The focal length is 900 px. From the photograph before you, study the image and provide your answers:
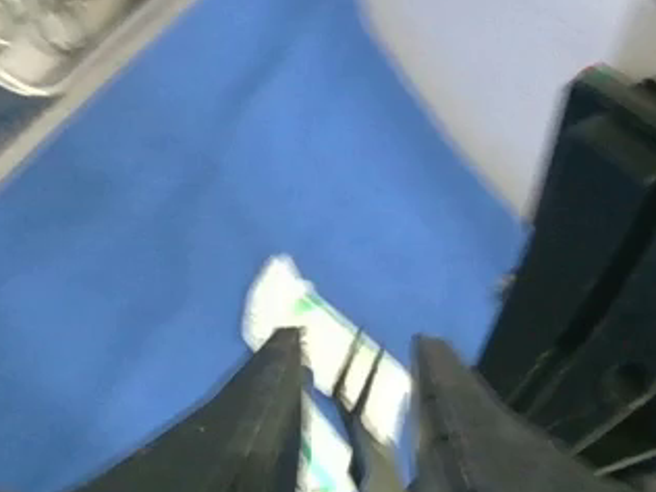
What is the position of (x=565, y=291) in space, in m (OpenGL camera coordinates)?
(0.053, -0.010, -0.198)

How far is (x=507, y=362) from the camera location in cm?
20.9

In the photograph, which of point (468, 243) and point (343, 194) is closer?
point (343, 194)

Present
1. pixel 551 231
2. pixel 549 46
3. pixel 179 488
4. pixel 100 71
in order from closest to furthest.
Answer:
1. pixel 179 488
2. pixel 551 231
3. pixel 100 71
4. pixel 549 46

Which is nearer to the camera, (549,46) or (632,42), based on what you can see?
(632,42)

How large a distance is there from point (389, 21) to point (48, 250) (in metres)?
0.403

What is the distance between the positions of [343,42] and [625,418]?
49.9cm

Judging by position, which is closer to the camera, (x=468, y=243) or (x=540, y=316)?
(x=540, y=316)

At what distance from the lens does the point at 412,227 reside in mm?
659

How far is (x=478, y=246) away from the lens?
2.390 ft

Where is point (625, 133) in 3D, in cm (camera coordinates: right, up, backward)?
(6.4, 2.4, -18.9)

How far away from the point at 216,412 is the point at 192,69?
1.459 feet

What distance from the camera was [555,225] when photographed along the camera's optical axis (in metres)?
0.198

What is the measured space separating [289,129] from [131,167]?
143 millimetres

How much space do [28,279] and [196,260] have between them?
0.333ft

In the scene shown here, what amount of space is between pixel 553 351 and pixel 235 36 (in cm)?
41.3

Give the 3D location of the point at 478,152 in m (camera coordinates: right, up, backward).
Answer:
(0.132, 0.081, -0.778)

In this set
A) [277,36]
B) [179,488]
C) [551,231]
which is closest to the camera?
[179,488]

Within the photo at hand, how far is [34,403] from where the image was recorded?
14.92 inches

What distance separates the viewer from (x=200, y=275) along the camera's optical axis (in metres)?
0.478

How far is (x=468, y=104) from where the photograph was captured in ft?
2.469

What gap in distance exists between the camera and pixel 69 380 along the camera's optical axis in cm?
39.6

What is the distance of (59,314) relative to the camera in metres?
0.403
